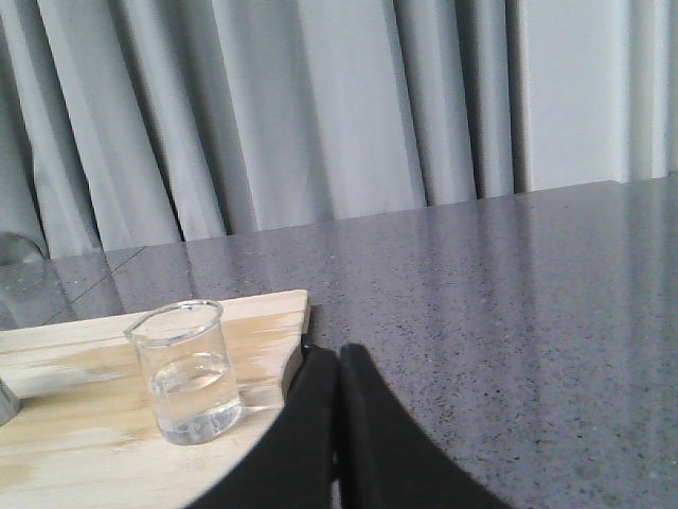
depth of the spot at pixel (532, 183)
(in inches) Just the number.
28.9

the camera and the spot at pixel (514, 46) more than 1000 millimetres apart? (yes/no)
no

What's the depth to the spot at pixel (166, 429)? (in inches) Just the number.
10.5

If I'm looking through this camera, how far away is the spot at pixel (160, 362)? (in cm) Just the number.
25.5

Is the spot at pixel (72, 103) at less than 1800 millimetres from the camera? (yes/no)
yes

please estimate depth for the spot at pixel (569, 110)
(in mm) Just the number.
700

